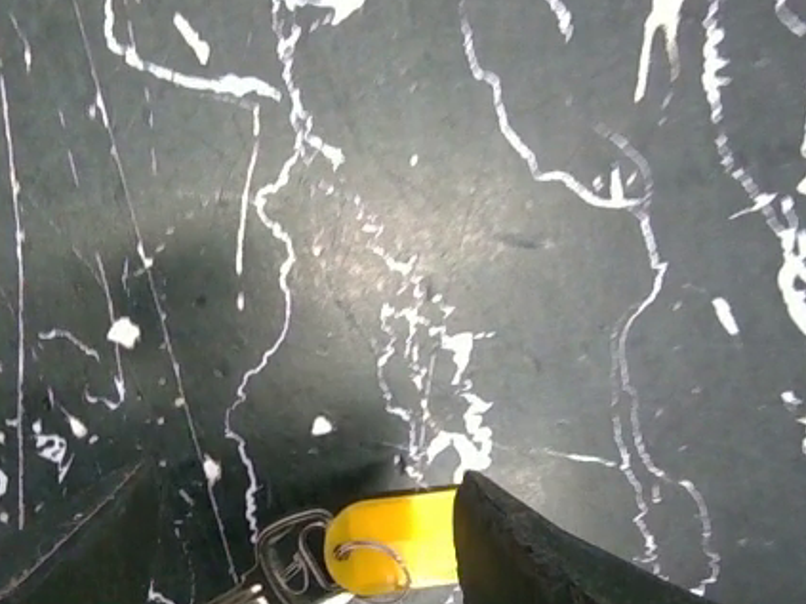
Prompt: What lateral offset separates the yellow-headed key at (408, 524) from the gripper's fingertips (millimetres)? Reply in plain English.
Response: Best guess: 24 millimetres right.

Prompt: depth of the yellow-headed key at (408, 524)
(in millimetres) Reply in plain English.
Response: 170 millimetres.

